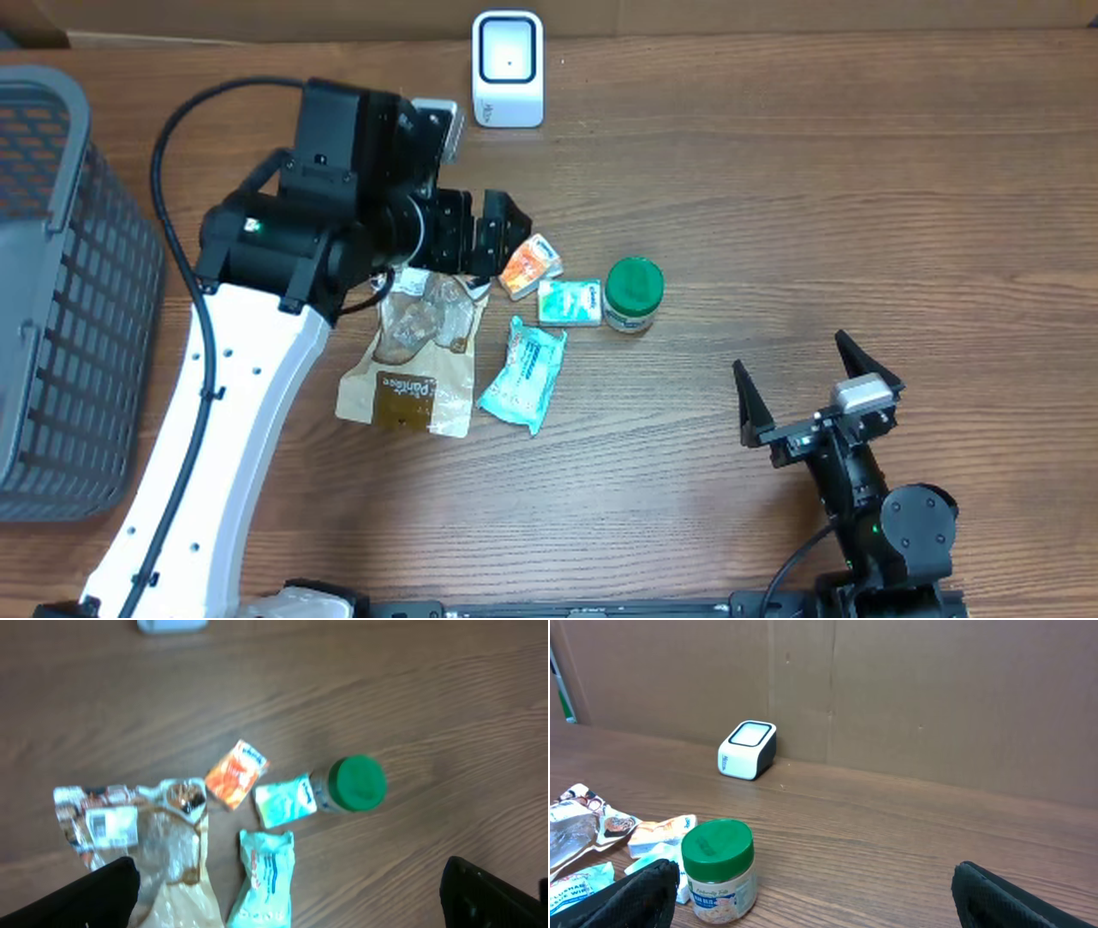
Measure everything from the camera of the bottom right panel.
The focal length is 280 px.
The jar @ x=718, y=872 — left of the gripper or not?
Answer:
yes
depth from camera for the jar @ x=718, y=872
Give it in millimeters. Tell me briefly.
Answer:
Looks like 239mm.
